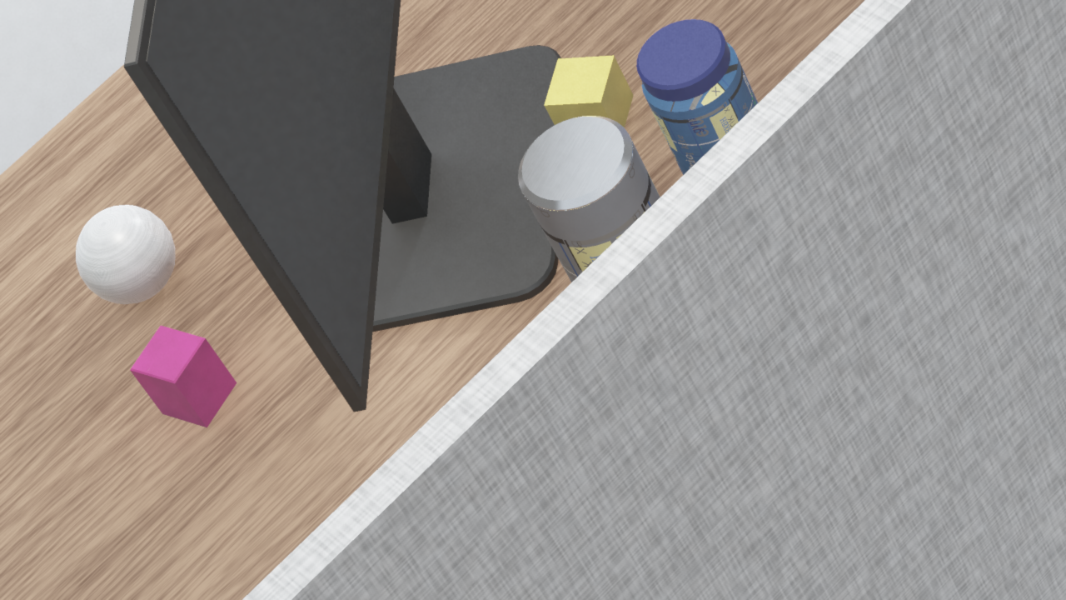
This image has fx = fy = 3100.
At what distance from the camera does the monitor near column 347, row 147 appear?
about 6.2 ft
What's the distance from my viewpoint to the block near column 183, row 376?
about 6.5 ft
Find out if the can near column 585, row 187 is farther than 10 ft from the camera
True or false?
false
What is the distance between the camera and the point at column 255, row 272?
about 6.8 ft
